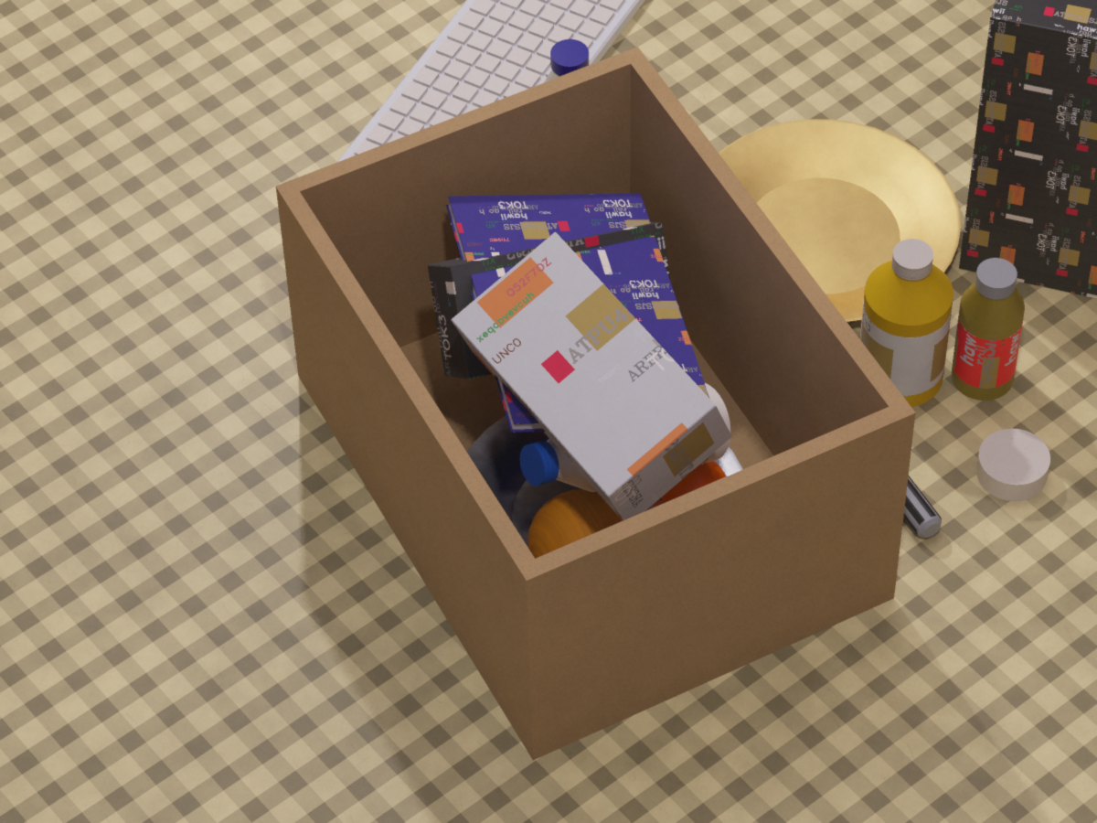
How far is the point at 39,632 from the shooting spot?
2407 millimetres

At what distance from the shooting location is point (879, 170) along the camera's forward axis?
8.746 ft

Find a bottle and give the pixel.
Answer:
(909, 320)

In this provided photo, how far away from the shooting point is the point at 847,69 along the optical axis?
275.3cm

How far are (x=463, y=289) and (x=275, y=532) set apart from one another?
246 mm

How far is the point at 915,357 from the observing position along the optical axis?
2478 mm

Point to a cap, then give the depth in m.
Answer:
[1013, 464], 2.463 m

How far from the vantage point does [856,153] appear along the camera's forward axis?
8.774ft

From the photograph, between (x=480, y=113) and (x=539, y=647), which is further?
(x=480, y=113)

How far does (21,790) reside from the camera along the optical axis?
91.42 inches

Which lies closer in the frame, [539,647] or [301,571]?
[539,647]

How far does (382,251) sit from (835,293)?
0.37m

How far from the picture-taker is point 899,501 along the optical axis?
231.7cm

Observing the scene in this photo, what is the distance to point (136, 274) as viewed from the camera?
262.3 centimetres

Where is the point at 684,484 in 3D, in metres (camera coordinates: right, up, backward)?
(0.099, -0.053, -2.393)

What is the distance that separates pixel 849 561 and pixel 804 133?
1.560ft

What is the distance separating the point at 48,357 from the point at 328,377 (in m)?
0.25

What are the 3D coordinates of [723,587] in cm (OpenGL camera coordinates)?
(12.2, -12.3, -228.6)

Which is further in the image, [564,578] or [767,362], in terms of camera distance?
[767,362]
